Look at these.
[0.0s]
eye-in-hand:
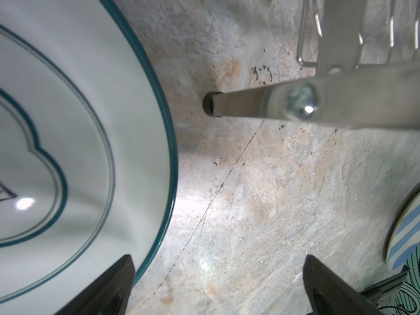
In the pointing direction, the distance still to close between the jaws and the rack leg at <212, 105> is 2.2 in.
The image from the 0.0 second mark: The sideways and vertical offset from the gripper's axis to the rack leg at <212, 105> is 0.1 in left and 2.6 in up.
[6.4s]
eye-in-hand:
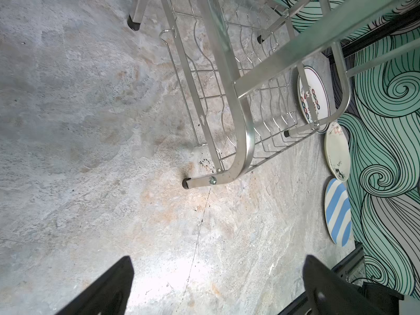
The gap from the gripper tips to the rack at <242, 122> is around 3.8 in.
